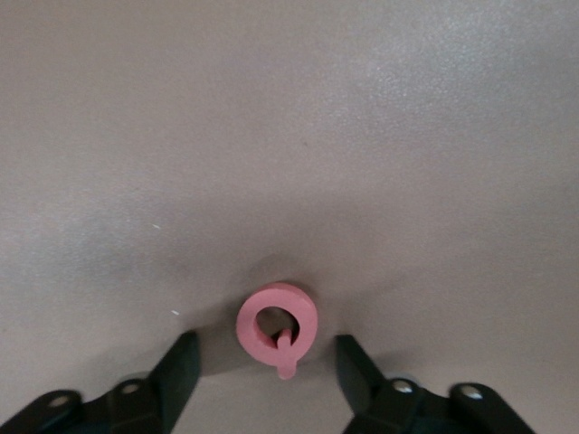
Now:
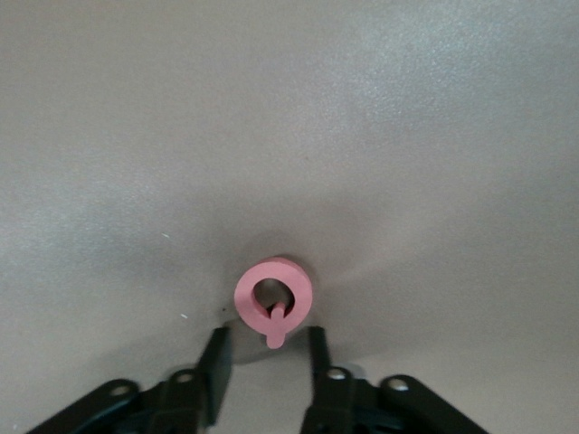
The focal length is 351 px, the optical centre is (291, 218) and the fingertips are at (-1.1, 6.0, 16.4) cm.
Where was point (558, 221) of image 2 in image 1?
[570, 227]
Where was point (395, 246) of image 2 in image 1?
[403, 257]
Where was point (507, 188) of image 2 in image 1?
[517, 197]
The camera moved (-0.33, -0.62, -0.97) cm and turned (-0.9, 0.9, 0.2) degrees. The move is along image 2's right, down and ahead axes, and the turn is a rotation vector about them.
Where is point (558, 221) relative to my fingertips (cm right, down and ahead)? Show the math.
In image 1: (570, 227)
Lens distortion: small
With the camera's turn undone = (570, 227) rotated by (0.9, -0.9, -0.2) degrees = (561, 220)
Shift in x = 561 − 558 = 3 px, too small to triangulate
Depth by eye ≈ 14.6 cm
Right of the camera = (x − centre x) × depth ÷ focal length = (558 − 291) × 14.6 ÷ 351 = 11.1 cm
Down from the camera = (y − centre y) × depth ÷ focal length = (221 − 218) × 14.6 ÷ 351 = 0.1 cm
Offset = (right, down, depth) − fingertips = (11.1, 0.1, 14.6) − (-1.1, 6.0, 16.4) = (12.2, -5.9, -1.8) cm
Would the fingertips close on that exact spot? no
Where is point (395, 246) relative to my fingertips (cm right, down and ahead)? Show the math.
In image 1: (403, 257)
Lens distortion: small
With the camera's turn undone = (403, 257) rotated by (0.9, -0.9, -0.2) degrees = (397, 251)
Shift in y = 251 − 246 = 5 px, too small to triangulate
Depth by eye ≈ 15.0 cm
Right of the camera = (x − centre x) × depth ÷ focal length = (395 − 291) × 15.0 ÷ 351 = 4.4 cm
Down from the camera = (y − centre y) × depth ÷ focal length = (246 − 218) × 15.0 ÷ 351 = 1.2 cm
Offset = (right, down, depth) − fingertips = (4.4, 1.2, 15.0) − (-1.1, 6.0, 16.4) = (5.5, -4.8, -1.4) cm
Would the fingertips close on that exact spot? no
